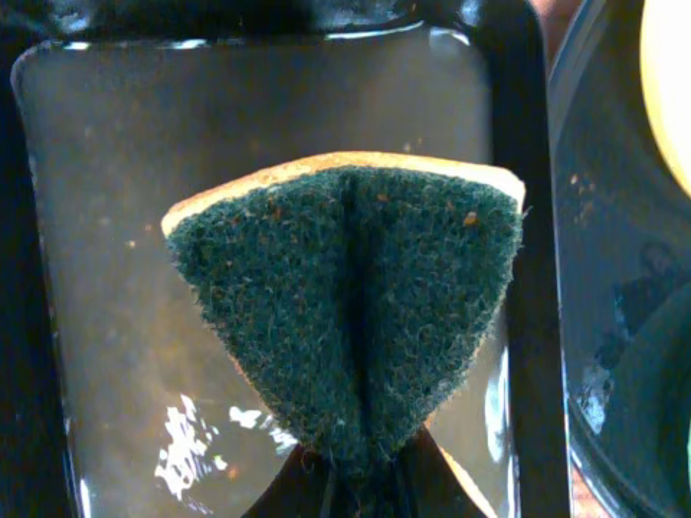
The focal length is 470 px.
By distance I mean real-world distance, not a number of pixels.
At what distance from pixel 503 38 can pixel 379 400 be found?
155mm

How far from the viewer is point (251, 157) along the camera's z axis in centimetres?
18.0

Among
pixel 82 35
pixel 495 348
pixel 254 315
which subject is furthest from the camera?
pixel 495 348

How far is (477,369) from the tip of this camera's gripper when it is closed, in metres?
0.112

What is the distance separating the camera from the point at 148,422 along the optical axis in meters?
0.181

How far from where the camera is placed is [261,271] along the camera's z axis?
0.061 m

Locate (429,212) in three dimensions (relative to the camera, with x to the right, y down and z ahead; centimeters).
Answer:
(1.1, -0.6, 6.2)

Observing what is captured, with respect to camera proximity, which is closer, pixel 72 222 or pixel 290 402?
pixel 290 402

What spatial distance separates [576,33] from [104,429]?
0.246m

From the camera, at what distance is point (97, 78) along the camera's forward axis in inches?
6.71

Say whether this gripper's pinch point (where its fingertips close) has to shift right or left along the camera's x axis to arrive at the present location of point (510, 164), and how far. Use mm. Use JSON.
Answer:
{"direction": "right", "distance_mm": 62}

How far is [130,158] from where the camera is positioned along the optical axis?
0.571ft

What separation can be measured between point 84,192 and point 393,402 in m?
0.153

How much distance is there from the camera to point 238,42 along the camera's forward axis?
17.6 centimetres

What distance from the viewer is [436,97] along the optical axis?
187 millimetres

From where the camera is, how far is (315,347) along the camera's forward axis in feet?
0.215

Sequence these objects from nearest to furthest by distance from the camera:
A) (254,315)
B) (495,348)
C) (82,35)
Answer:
1. (254,315)
2. (82,35)
3. (495,348)

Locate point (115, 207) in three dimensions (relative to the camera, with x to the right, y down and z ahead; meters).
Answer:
(-0.084, -0.019, 0.175)

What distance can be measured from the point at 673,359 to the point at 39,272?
0.268 meters

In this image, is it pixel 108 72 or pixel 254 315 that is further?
pixel 108 72

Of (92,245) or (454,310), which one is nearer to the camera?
(454,310)

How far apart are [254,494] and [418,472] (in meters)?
0.148

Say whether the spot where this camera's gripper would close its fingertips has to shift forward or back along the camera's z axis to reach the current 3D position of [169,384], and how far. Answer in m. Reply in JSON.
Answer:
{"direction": "forward", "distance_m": 0.086}

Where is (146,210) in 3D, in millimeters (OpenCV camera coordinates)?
(-74, -18, 176)

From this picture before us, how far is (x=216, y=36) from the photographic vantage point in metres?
0.174

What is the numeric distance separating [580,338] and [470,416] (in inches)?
2.38

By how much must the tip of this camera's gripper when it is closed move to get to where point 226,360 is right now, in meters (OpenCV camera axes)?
(-0.049, 0.006, 0.089)
